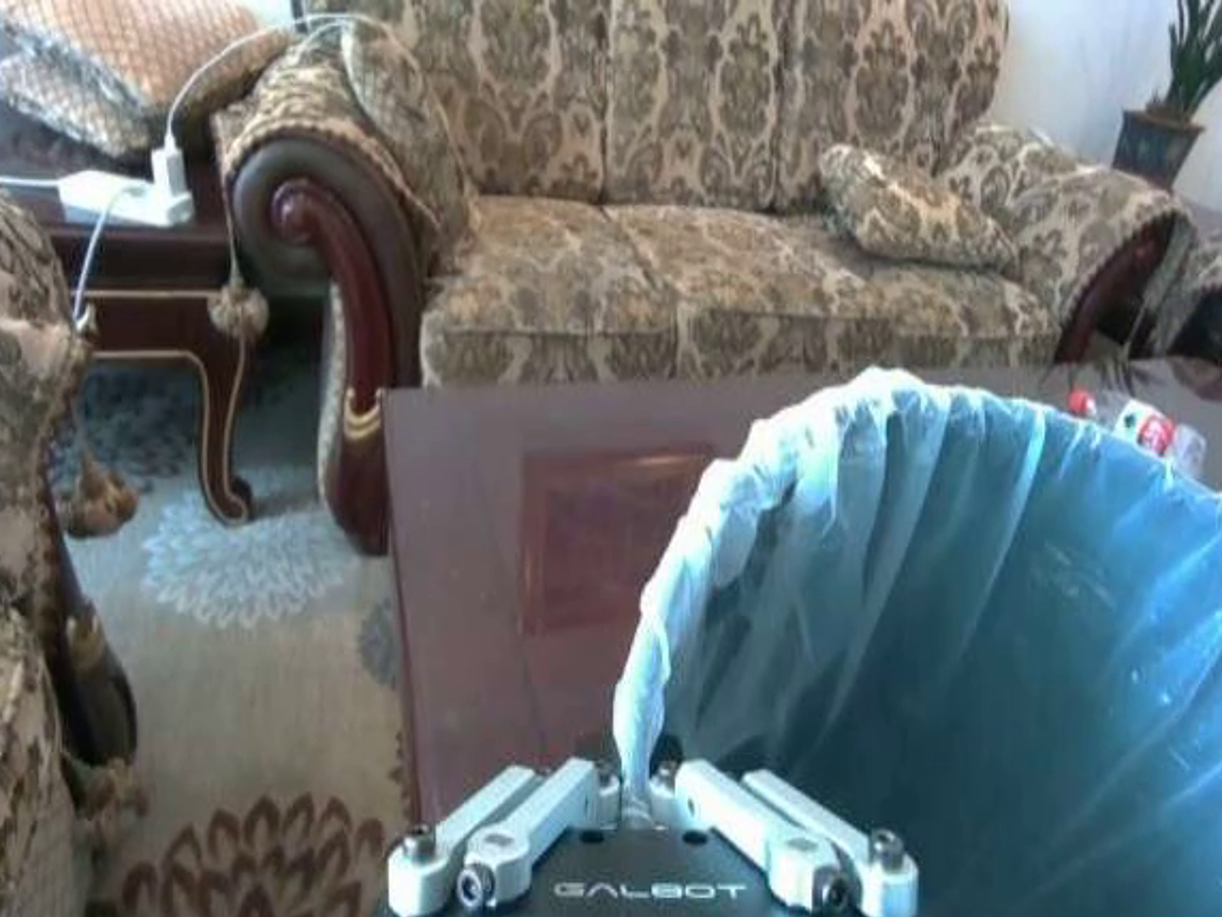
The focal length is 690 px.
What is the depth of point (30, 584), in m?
0.738
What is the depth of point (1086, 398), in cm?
115.1
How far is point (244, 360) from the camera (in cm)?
133.1
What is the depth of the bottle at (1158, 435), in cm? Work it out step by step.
Physical size: about 21.9 cm
Edge pixels: (1075, 390), (1204, 460)
Size in pixels = sqrt((1204 - 1075)^2 + (460 - 390)^2) = 147 px
Distance = focal length * physical size / size in pixels = 690 * 21.9 / 147 = 102.8 cm
